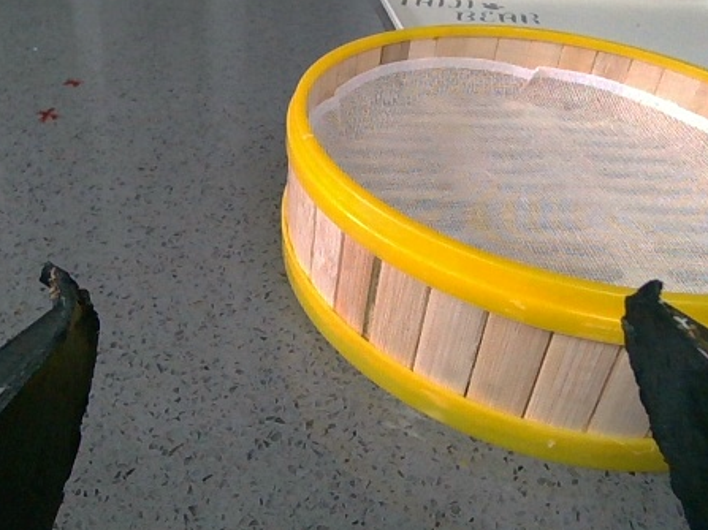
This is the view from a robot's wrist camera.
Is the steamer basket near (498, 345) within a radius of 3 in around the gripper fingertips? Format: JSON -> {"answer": false}
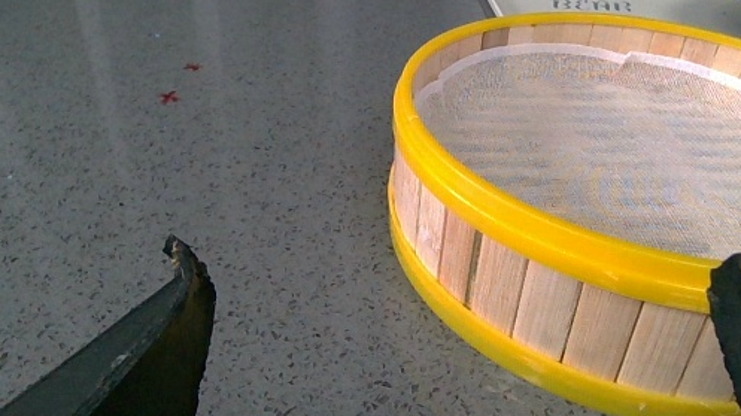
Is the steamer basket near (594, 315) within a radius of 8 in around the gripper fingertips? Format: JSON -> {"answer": true}
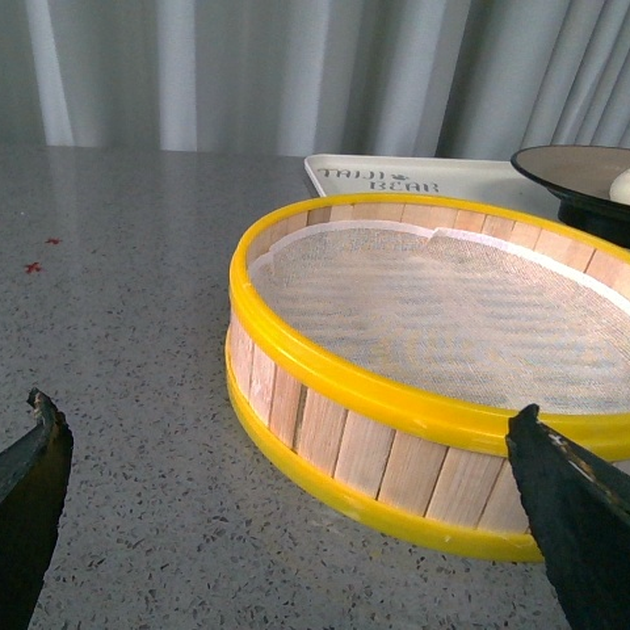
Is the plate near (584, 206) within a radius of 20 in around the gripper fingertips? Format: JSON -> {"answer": true}
